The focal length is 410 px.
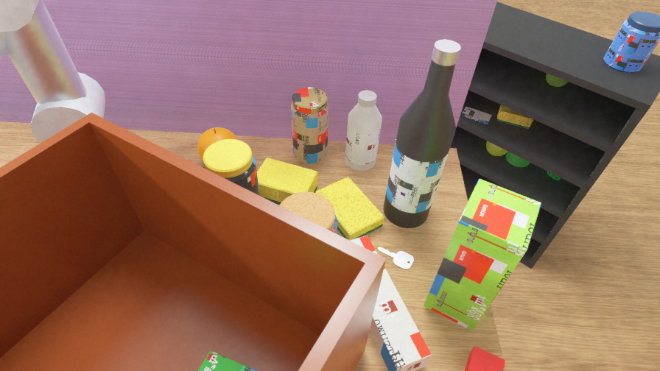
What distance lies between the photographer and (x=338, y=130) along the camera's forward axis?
880 millimetres

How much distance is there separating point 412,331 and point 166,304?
33.3cm

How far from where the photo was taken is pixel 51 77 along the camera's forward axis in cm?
57.0

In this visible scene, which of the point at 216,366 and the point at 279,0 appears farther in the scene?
the point at 279,0

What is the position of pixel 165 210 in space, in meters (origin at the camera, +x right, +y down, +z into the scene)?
(-0.220, 0.034, 0.548)

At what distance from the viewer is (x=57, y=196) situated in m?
0.494

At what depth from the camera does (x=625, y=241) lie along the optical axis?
151.1 cm

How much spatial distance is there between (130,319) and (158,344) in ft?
0.188

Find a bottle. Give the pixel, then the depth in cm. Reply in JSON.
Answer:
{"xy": [363, 132], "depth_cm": 69.2}

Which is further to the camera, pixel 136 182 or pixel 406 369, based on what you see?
pixel 136 182

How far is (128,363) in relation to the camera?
51.3 centimetres

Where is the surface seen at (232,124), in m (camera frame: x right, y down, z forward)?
(-0.210, -0.131, 0.885)

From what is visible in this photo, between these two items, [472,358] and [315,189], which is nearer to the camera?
[472,358]

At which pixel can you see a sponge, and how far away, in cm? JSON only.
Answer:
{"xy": [352, 209], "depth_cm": 66.3}

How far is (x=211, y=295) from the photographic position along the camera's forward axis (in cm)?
57.8

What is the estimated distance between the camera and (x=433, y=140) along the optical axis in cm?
53.3

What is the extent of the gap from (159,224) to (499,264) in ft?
1.502

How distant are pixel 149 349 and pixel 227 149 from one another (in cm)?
27.8

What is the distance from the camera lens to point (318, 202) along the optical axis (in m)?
0.576

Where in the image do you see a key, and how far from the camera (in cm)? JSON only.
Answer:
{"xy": [399, 258], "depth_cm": 62.7}

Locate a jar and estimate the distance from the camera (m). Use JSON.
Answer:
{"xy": [309, 124], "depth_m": 0.693}
